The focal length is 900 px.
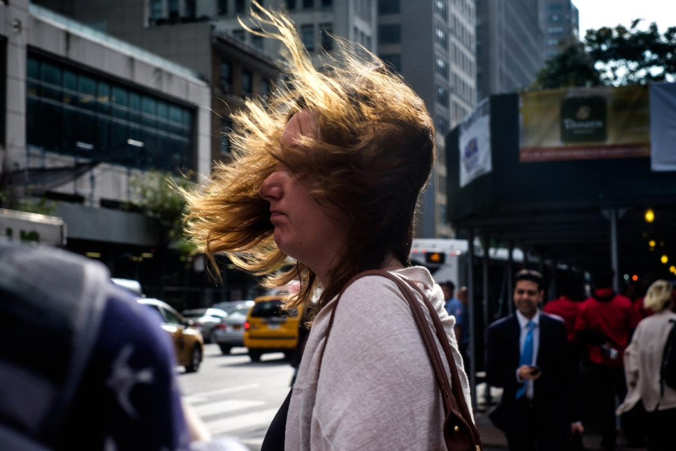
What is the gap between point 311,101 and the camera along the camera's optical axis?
5.93 feet

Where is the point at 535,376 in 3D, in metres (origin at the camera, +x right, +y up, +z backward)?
(1.45, -1.10, -6.59)

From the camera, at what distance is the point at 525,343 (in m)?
7.01

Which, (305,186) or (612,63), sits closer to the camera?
(305,186)

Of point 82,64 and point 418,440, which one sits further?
point 82,64

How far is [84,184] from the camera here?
34.8 metres

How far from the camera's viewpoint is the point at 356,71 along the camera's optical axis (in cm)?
200

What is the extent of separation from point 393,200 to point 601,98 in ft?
29.7

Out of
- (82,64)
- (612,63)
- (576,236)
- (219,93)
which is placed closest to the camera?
(576,236)

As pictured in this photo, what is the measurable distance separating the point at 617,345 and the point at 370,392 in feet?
30.3

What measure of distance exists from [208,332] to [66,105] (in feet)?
35.4

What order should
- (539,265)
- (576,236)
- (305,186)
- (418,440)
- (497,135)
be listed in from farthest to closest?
(539,265) → (576,236) → (497,135) → (305,186) → (418,440)

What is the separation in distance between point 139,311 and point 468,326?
1398cm

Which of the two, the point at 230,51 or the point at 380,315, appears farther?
the point at 230,51

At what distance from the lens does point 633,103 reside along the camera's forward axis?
10266 mm

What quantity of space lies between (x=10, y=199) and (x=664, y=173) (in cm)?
2248

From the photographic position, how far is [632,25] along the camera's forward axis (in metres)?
26.2

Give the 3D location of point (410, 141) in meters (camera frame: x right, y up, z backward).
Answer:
(0.15, 0.17, -1.86)

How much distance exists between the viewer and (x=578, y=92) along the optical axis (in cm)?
1033

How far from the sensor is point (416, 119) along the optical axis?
1.89 metres

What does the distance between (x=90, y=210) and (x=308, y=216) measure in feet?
108

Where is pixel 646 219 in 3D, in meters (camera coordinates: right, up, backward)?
(4.65, 0.08, -13.55)

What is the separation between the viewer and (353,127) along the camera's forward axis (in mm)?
1782
